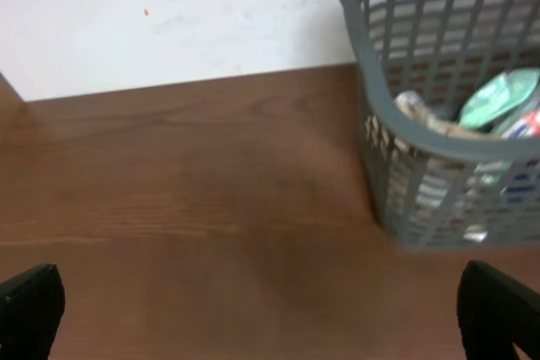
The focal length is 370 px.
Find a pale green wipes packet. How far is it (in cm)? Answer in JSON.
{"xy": [509, 88], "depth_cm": 48.6}
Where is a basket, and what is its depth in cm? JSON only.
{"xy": [456, 14], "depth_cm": 46.2}
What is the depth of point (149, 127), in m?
0.714
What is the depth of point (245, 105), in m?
0.707
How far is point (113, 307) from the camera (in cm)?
50.8
